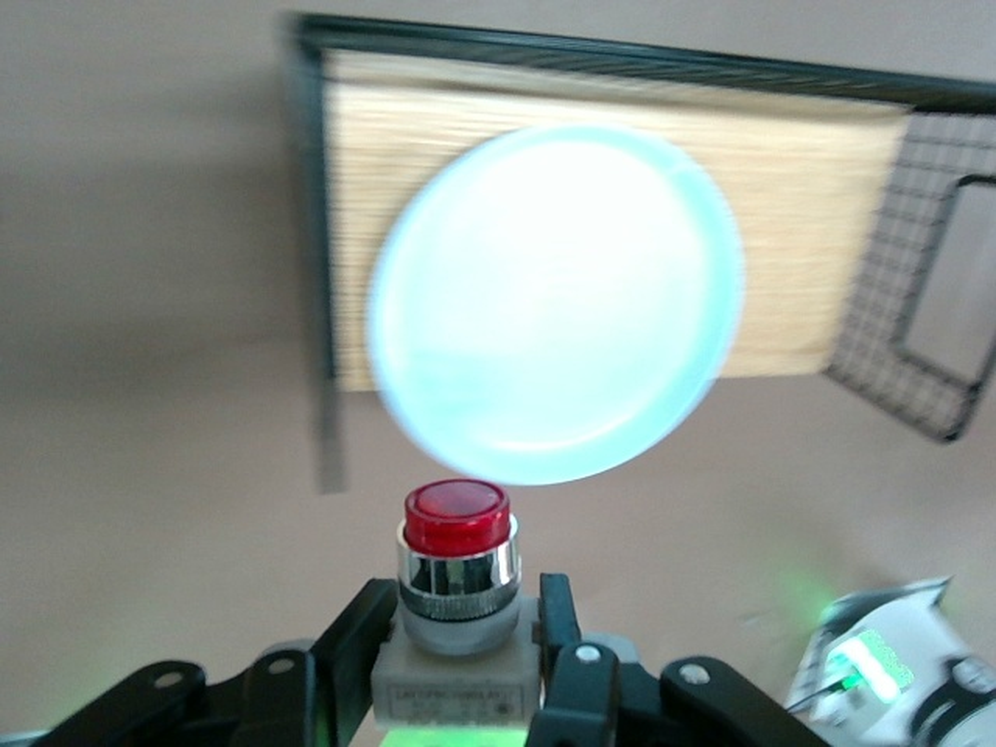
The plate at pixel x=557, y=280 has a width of 19 cm.
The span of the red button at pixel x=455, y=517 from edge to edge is 2 cm.
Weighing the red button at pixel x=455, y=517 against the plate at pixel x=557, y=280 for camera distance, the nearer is the red button.
